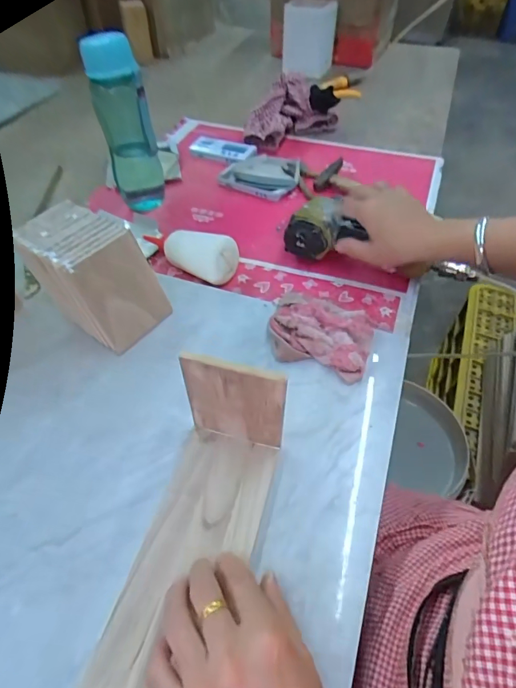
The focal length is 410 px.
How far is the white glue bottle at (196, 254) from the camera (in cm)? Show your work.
Edges: (162, 248), (239, 259)
Actual size ≈ 10.8 cm
Size in the image = √((239 − 162)² + (259 − 248)²) = 78 px
Distance from the camera = focal length × actual size / size in the image = 410 × 10.8 / 78 = 56.8 cm
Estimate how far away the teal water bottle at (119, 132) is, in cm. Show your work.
Edges: (101, 31), (146, 213)
Actual size ≈ 28.0 cm
Size in the image = √((146 − 101)² + (213 − 31)²) = 187 px
Distance from the camera = focal length × actual size / size in the image = 410 × 28.0 / 187 = 61.4 cm
